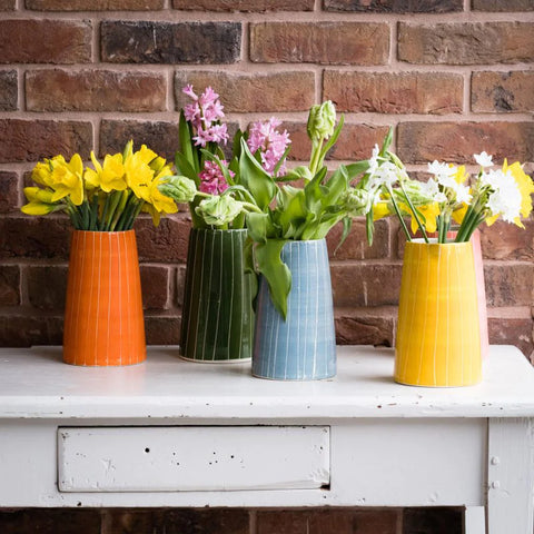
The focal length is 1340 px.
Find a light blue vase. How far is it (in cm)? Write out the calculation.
Pixel: (302, 322)
Opposite edges: (288, 379), (313, 240)
Apparent span = sqrt((313 - 288)^2 + (379 - 240)^2) = 141 px
Actual span ≈ 18.9 cm
Distance = focal length * actual span / apparent span = 1340 * 18.9 / 141 = 179.6 cm
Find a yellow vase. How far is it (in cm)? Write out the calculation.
Pixel: (438, 317)
Opposite edges: (437, 386), (438, 244)
Apparent span = sqrt((438 - 437)^2 + (386 - 244)^2) = 142 px
Actual span ≈ 18.6 cm
Distance = focal length * actual span / apparent span = 1340 * 18.6 / 142 = 175.5 cm
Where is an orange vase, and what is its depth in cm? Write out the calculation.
Pixel: (104, 300)
Opposite edges: (104, 231), (104, 365)
Apparent span = 365 - 231 = 134 px
Actual span ≈ 18.5 cm
Distance = focal length * actual span / apparent span = 1340 * 18.5 / 134 = 185.0 cm
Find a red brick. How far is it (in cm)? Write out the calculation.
Pixel: (170, 42)
Opposite edges: (101, 41), (240, 42)
Apparent span = sqrt((240 - 101)^2 + (42 - 41)^2) = 139 px
Actual span ≈ 21.1 cm
Distance = focal length * actual span / apparent span = 1340 * 21.1 / 139 = 203.4 cm
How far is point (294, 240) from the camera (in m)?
1.798
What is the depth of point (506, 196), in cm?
171.1
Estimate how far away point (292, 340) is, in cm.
178.9
